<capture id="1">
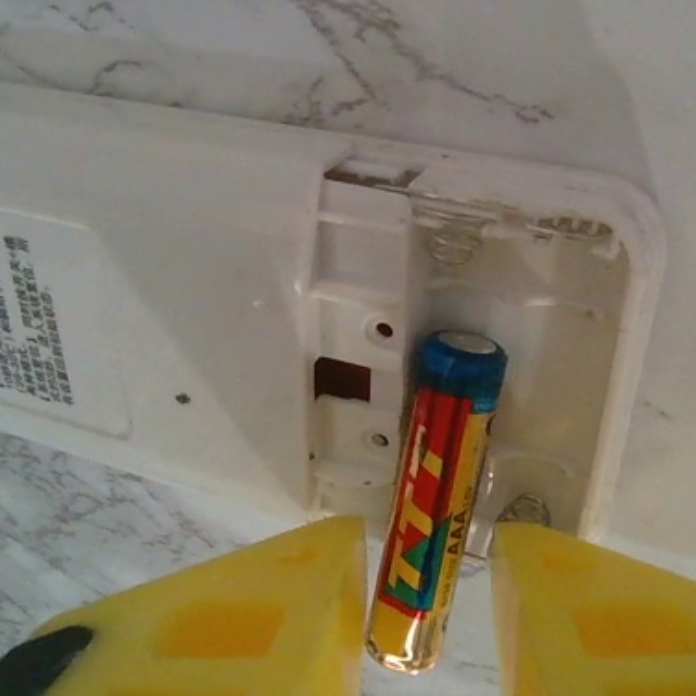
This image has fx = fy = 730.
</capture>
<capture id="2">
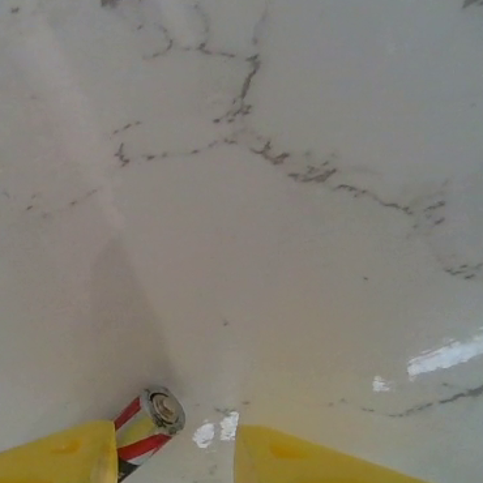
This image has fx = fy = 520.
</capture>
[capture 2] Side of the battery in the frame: left.
